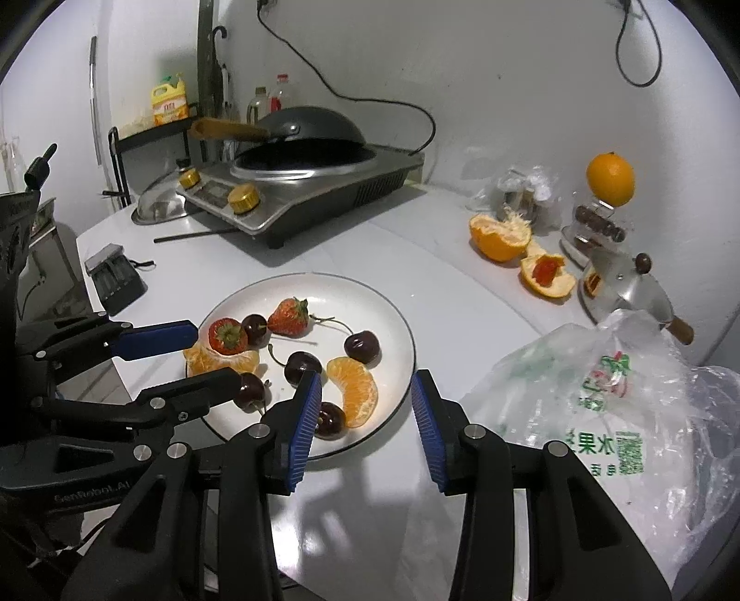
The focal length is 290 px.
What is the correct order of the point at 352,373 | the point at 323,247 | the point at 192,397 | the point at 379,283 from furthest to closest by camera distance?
the point at 323,247, the point at 379,283, the point at 352,373, the point at 192,397

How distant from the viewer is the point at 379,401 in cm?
19.5

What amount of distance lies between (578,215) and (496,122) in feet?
0.863

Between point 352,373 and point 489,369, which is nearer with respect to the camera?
point 352,373

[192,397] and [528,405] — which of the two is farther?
[528,405]

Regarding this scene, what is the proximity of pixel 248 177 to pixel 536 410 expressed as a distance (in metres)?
0.462

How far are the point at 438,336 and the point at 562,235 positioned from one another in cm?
37.1

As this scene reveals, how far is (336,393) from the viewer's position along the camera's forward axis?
20.8 centimetres

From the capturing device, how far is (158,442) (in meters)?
0.073

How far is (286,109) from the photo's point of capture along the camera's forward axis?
0.465m

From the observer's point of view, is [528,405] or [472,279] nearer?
[528,405]

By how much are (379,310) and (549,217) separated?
45.0cm

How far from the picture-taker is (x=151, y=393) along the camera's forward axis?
8.8 centimetres

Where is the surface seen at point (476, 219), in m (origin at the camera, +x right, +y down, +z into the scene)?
(0.165, -0.123, 0.392)

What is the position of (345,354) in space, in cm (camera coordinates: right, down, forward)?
(-1.7, 4.4, 23.8)

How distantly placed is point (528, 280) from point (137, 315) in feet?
1.629

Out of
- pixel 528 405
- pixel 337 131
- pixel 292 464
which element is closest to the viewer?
pixel 292 464

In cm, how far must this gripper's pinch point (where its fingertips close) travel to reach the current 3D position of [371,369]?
10.0

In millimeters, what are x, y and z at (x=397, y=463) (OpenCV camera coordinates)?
(22, 113, 175)

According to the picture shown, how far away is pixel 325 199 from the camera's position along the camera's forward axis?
37.3cm

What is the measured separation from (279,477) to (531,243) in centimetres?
46.1

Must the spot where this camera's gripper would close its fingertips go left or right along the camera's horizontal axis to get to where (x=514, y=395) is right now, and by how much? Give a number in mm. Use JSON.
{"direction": "right", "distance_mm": 102}

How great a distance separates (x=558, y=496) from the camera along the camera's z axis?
0.150ft

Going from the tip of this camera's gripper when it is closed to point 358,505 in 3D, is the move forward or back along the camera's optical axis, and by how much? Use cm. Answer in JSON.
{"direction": "forward", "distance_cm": 2.2}

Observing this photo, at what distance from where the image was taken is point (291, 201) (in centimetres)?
31.2

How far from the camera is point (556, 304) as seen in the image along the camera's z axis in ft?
1.034

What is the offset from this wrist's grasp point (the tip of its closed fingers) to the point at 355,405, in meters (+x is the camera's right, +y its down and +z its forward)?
(-0.008, 0.035, 0.057)
